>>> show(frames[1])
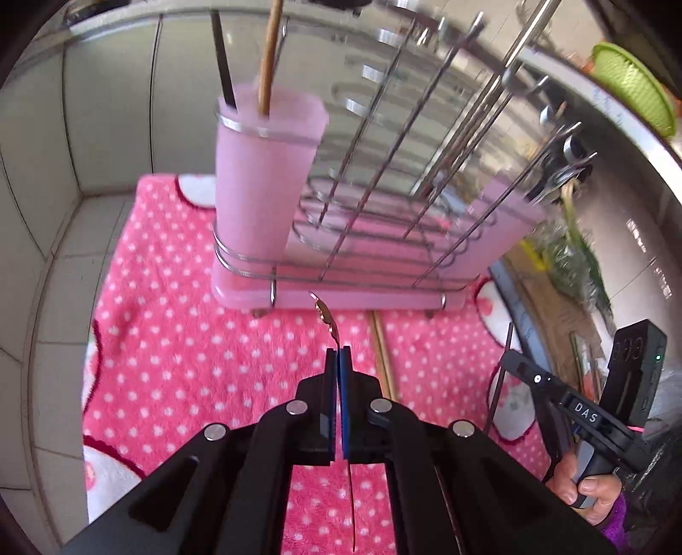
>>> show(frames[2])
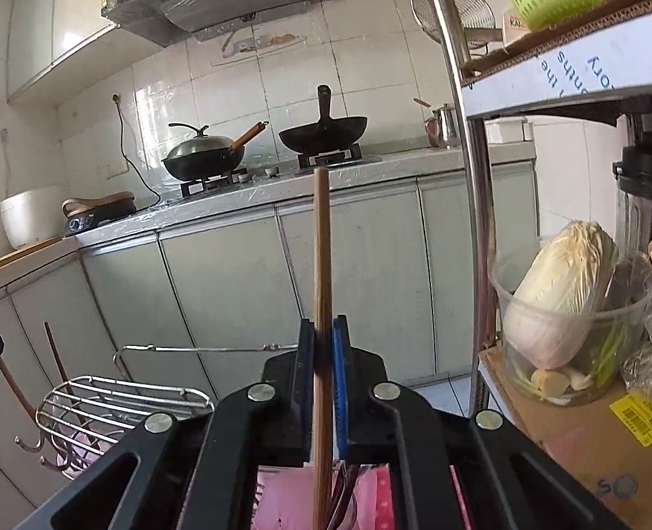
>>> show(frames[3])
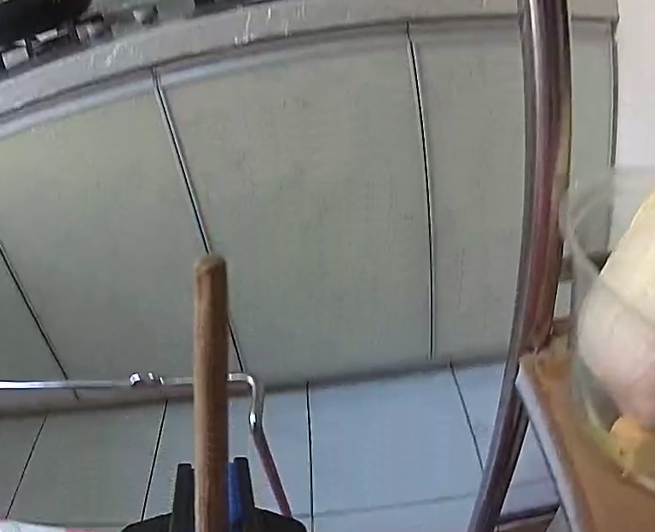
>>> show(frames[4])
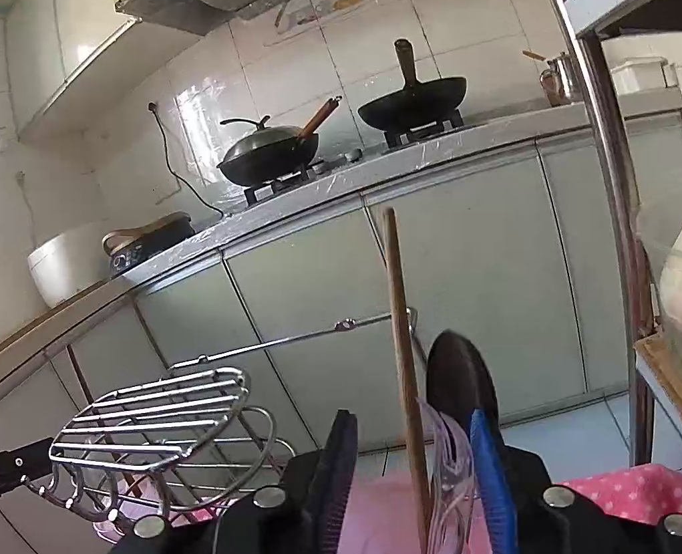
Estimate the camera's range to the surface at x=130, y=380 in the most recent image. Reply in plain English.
The surface at x=130, y=380 in the most recent image sits about 41.8 inches away.
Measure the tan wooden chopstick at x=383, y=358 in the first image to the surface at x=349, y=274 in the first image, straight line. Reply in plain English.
My estimate is 3.4 inches.
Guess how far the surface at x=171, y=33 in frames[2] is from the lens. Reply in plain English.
Looks like 45.4 inches.
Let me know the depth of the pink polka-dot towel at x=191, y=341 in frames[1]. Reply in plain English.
Roughly 7.3 inches.
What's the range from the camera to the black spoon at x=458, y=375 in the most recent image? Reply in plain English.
Close to 4.9 inches.
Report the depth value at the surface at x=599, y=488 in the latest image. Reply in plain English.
9.6 inches, roughly.
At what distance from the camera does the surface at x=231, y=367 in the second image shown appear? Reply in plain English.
I'd say 42.9 inches.
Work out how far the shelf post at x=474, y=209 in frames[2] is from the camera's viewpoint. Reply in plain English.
16.6 inches.
